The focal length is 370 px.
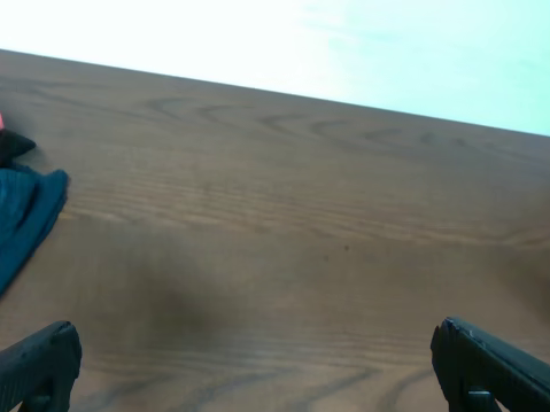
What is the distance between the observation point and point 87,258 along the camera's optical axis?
409 millimetres

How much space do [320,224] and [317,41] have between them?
35.2 cm

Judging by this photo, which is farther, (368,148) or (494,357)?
(368,148)

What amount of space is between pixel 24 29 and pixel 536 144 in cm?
106.9

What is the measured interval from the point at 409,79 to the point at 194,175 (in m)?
0.491

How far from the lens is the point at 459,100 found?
0.813 meters

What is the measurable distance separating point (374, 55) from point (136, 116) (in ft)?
1.480

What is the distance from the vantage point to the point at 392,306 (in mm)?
476

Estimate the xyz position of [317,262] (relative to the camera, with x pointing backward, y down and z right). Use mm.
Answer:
(-491, 74, 54)

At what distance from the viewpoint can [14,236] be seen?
38.5 centimetres

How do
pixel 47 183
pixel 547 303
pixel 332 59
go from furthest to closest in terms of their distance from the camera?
1. pixel 332 59
2. pixel 547 303
3. pixel 47 183

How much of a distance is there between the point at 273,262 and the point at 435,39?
0.534 meters

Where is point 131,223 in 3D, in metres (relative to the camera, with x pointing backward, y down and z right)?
(-0.455, 0.022, -0.179)

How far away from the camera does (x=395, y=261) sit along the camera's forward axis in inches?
20.81

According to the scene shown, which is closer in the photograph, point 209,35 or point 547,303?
point 547,303

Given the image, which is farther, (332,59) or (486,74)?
(486,74)

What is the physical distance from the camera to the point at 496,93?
810mm

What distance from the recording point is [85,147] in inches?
20.36

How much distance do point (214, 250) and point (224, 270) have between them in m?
0.030

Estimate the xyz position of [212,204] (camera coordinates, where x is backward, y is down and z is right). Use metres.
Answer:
(-0.509, -0.001, -0.086)

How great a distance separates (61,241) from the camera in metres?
0.414

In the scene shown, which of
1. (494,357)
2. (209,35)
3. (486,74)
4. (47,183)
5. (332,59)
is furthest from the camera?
(486,74)

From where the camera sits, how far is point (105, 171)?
1.630 feet
